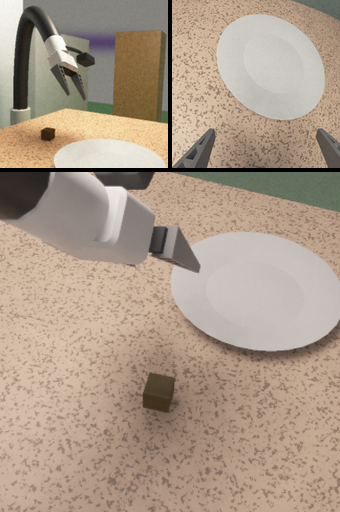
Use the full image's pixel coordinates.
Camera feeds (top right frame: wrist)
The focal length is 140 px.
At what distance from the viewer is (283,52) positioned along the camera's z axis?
0.990 feet

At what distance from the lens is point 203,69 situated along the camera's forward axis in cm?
23.6

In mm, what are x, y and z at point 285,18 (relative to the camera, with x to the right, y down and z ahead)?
(84, -187, 359)

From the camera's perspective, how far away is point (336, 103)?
12.28 inches

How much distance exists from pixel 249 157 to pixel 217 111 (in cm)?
9.3

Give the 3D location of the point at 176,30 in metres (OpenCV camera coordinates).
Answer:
(-0.166, -0.113, 0.244)

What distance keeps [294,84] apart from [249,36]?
5.50 inches

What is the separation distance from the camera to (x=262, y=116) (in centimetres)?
24.0

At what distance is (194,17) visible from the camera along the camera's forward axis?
0.268 metres

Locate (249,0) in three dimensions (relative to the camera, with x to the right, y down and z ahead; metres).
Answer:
(-0.017, -0.236, 0.343)

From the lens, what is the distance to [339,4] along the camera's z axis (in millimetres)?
1493

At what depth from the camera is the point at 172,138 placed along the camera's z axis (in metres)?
0.180

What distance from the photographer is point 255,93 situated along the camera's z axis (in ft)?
0.785

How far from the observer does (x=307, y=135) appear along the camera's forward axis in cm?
25.5
